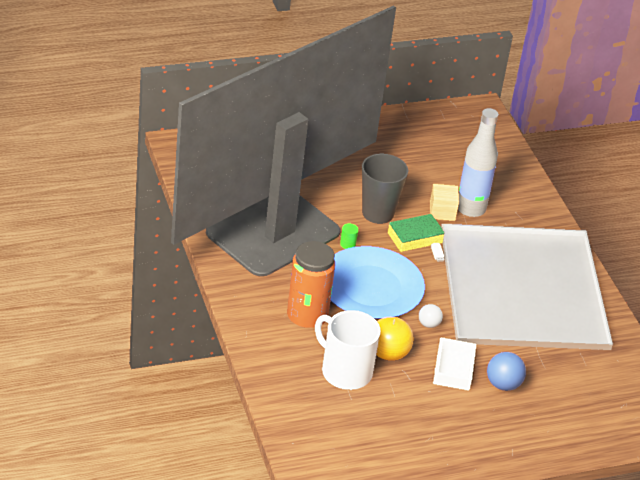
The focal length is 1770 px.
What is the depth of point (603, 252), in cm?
445.8
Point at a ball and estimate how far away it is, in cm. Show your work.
Location: (506, 371)
Opposite edges: (487, 371), (525, 371)
Apparent size = 525 - 487 = 38 px
Physical size ≈ 6.6 cm
Depth = focal length · physical size / apparent size = 1770 · 6.6 / 38 = 307.4 cm
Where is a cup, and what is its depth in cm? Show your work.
Location: (382, 186)
Opposite edges: (385, 154), (385, 223)
Apparent size = 223 - 154 = 69 px
Physical size ≈ 13.3 cm
Depth = focal length · physical size / apparent size = 1770 · 13.3 / 69 = 341.2 cm
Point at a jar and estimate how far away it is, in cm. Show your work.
Location: (311, 283)
Opposite edges: (305, 326), (317, 241)
Apparent size = √((317 - 305)² + (326 - 241)²) = 86 px
Physical size ≈ 15.9 cm
Depth = focal length · physical size / apparent size = 1770 · 15.9 / 86 = 327.2 cm
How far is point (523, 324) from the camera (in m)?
3.23
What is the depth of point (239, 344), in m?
3.12
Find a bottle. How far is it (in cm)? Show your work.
Location: (479, 168)
Opposite edges: (465, 159), (495, 165)
Apparent size = √((495 - 465)² + (165 - 159)²) = 31 px
Physical size ≈ 5.9 cm
Depth = focal length · physical size / apparent size = 1770 · 5.9 / 31 = 336.9 cm
